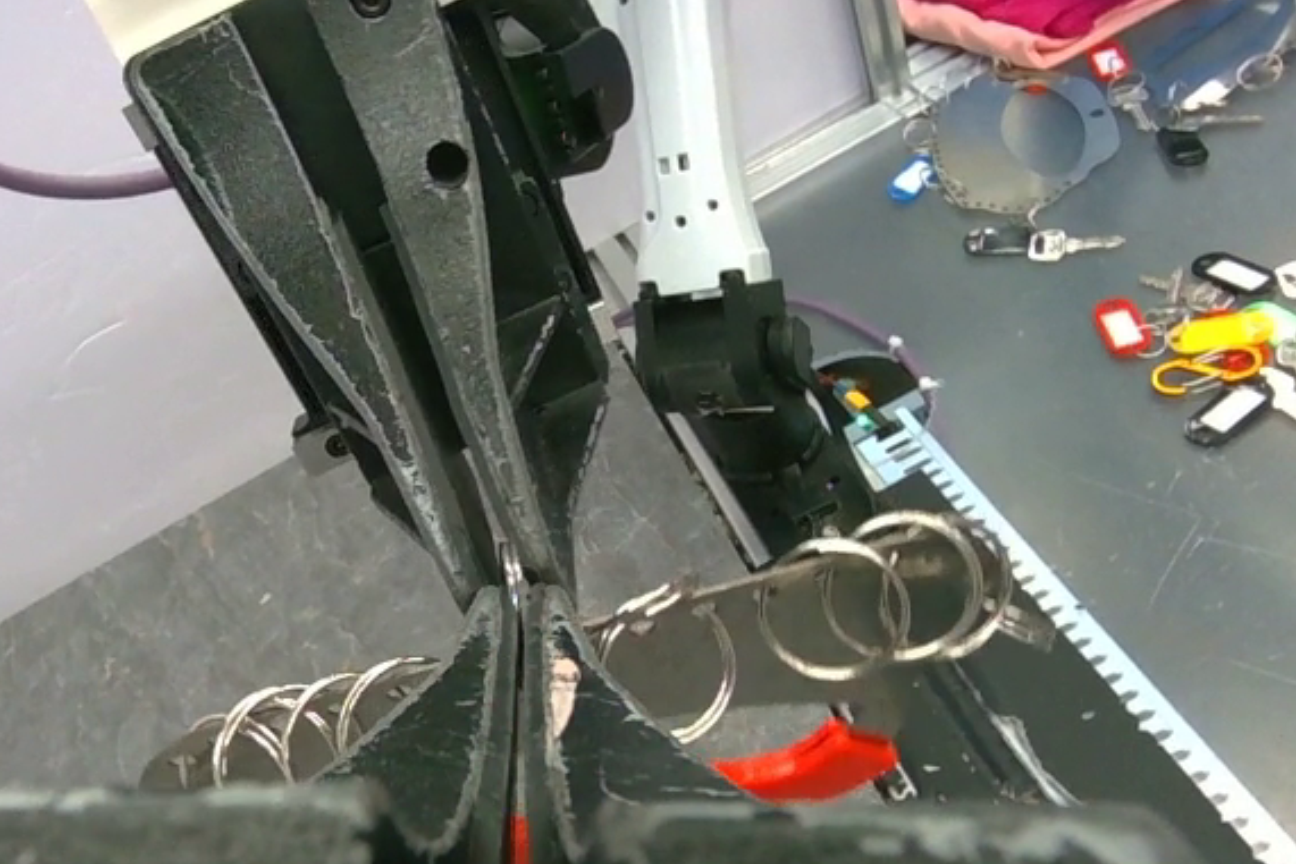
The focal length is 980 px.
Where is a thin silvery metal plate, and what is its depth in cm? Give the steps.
Pixel: (1024, 134)
Opposite edges: (936, 146), (1117, 146)
Apparent span = 1117 - 936 = 181 px
True span: about 12.2 cm
Distance from the camera = focal length * true span / apparent span = 980 * 12.2 / 181 = 66.1 cm
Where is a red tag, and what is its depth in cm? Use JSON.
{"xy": [1117, 320], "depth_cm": 57.2}
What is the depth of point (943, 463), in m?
0.567
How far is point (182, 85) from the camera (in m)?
0.179
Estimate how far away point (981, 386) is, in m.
0.589
